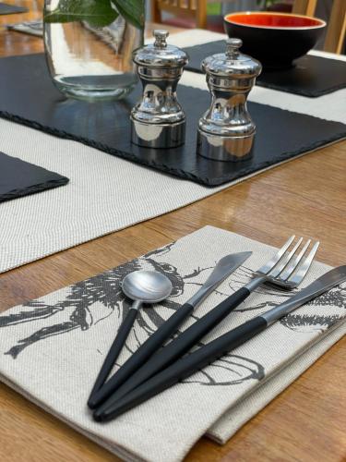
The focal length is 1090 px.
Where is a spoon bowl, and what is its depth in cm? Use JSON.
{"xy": [147, 286], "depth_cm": 67.4}
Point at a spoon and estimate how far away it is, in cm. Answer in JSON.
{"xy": [139, 296], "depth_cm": 66.3}
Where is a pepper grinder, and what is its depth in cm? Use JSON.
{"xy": [228, 105], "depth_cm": 91.1}
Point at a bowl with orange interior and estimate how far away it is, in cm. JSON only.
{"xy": [274, 35], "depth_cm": 120.8}
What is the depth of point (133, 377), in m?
0.58
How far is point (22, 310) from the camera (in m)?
0.65
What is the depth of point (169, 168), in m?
0.90
